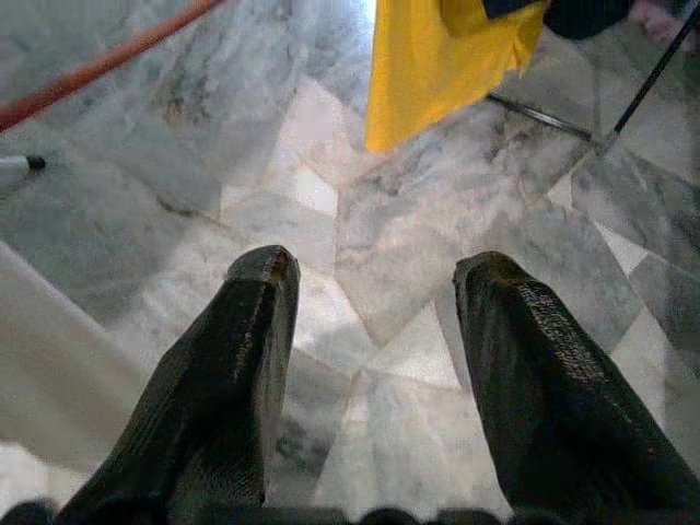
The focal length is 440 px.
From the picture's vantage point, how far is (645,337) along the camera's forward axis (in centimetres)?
86.5

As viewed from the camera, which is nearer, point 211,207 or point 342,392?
point 342,392

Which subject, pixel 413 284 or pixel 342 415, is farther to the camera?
pixel 413 284

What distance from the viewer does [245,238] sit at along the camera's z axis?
84.9 centimetres

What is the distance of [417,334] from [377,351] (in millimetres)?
82

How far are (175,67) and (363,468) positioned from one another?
0.967 m

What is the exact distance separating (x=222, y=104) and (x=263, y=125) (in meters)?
0.110

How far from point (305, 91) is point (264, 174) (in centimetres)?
27.9

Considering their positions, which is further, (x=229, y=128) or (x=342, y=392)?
(x=229, y=128)

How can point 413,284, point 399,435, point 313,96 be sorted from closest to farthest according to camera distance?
point 399,435 < point 413,284 < point 313,96

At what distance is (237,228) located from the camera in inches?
33.74

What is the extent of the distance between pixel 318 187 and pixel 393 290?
0.273 meters

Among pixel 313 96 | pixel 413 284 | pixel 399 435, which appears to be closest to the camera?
pixel 399 435

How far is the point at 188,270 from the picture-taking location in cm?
80.4

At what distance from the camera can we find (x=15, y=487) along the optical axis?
602mm

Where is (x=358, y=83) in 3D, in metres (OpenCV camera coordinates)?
(0.017, -0.443, 1.111)

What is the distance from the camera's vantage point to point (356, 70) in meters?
1.133

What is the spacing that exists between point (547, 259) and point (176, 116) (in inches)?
33.76

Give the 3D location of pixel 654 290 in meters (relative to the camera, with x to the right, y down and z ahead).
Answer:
(0.635, 0.065, 0.920)

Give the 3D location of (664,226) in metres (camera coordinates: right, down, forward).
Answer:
(0.722, -0.075, 1.012)

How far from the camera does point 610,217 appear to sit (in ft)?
3.288

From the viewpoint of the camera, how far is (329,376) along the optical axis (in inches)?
29.20

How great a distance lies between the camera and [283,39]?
115.3cm
